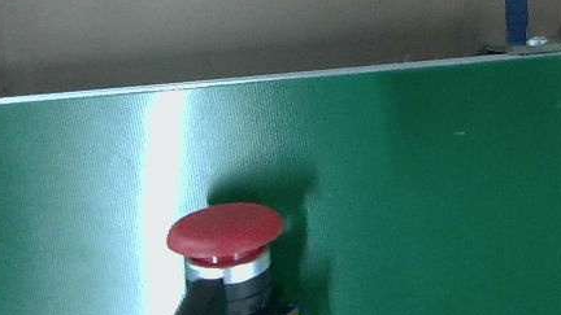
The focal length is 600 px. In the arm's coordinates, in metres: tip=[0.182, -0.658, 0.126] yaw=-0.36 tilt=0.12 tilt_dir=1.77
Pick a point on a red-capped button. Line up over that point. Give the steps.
Red-capped button: pixel (231, 232)
Going straight down, the gripper lands at: (407, 232)
Gap right in the image: about -0.060 m
Gap up in the image: about 0.004 m
Image right, in the arm's axes = (cos(yaw), sin(yaw)) = (cos(-0.36), sin(-0.36)) = (0.936, -0.352)
Image up, in the arm's axes = (-sin(yaw), cos(yaw)) = (0.352, 0.936)
Move = gap right * image right + gap up * image up = -0.060 * (0.936, -0.352) + 0.004 * (0.352, 0.936) = (-0.055, 0.025) m
Target = tip + move = (0.182, -0.658) + (-0.055, 0.025) = (0.127, -0.633) m
Distance to move = sqrt((-0.055)^2 + 0.025^2) = 0.060 m
Lined up already (within 0.02 m)? 0.060 >= 0.02, so no
